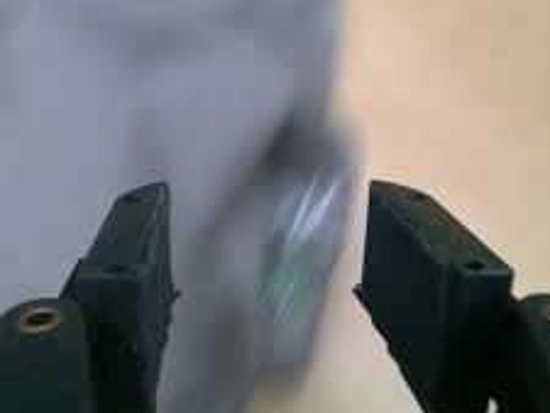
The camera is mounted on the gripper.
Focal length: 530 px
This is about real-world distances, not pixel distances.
How far would I have to move to get from the spot at pixel (507, 150) to the spot at pixel (345, 292) in a straight line? Round it.
9 cm
Estimate the camera's range to the spot at pixel (57, 47). Round it.
19 cm
I wonder if the spot at pixel (345, 292) is further away from the camera than the spot at pixel (387, 103). (Y/N)
N
I want to know how far the spot at pixel (326, 101) is from the camera. Round it.
20 cm
Report the depth value at the spot at pixel (507, 150). Round it.
21 cm
